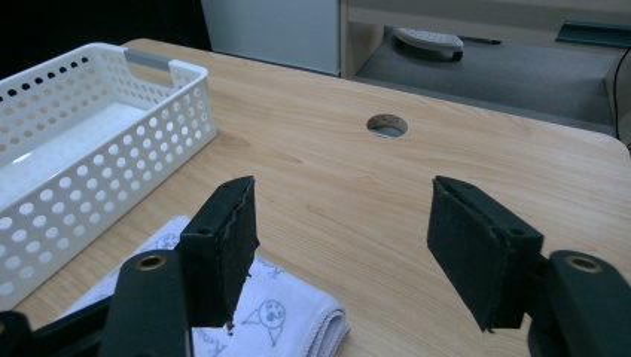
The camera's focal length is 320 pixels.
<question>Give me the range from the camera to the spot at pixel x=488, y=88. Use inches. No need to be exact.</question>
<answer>58</answer>
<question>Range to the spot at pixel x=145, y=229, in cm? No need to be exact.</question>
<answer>30</answer>
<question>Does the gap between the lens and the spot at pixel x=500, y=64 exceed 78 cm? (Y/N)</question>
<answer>Y.</answer>
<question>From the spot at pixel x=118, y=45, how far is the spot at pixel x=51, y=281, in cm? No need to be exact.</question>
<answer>126</answer>
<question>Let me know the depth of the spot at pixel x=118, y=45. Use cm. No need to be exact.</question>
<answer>123</answer>
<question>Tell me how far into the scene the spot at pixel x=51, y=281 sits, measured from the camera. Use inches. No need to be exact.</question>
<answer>10</answer>
